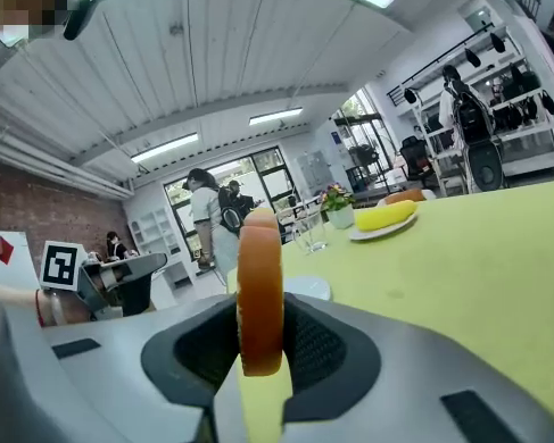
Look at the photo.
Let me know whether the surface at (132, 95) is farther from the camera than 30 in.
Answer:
Yes
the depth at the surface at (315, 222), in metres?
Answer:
0.471 m
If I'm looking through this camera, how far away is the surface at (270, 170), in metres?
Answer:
4.417 m
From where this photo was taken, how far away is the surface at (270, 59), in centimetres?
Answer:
186.6 cm
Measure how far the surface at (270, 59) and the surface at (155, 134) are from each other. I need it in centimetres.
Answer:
230.5 cm
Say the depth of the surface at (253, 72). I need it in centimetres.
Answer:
201.8 cm
